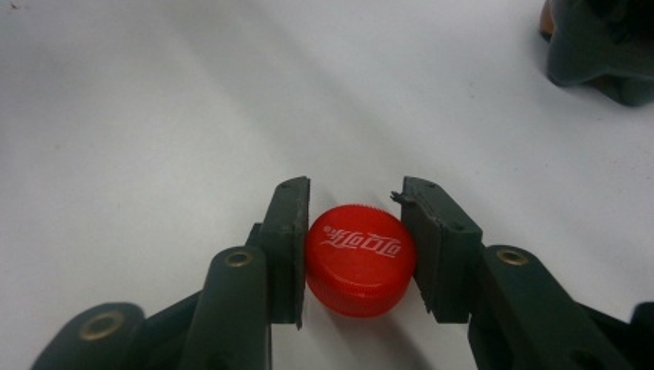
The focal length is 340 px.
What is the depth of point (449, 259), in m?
0.067
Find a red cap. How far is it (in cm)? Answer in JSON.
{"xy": [360, 242], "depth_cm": 7.5}
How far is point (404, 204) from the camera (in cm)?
8.5
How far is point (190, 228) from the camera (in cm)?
11.8
